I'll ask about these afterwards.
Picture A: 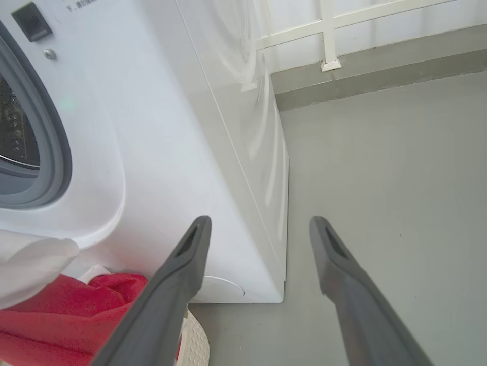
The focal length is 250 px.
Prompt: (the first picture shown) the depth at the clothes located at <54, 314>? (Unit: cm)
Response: Depth: 26.6 cm.

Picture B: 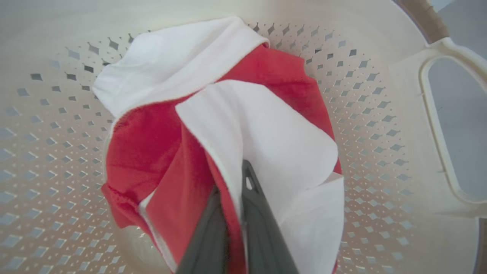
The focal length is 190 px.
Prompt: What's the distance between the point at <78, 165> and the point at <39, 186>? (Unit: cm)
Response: Just about 4.1 cm.

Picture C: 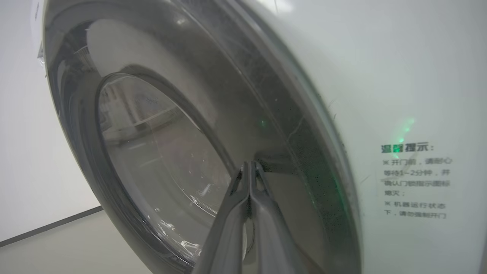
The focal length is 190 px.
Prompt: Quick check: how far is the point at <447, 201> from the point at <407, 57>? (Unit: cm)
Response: Around 8.2 cm, point to point.

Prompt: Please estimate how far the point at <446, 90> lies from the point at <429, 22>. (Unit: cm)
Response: It comes to 3.2 cm.

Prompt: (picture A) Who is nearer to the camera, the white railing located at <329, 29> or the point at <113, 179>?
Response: The closer one is the point at <113, 179>.

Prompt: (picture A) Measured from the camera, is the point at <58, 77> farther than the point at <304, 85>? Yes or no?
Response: No

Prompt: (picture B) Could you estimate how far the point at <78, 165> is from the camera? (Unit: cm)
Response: It's 20.3 cm away.

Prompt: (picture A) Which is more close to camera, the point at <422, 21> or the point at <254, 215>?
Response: Pretty sure it's the point at <254, 215>.

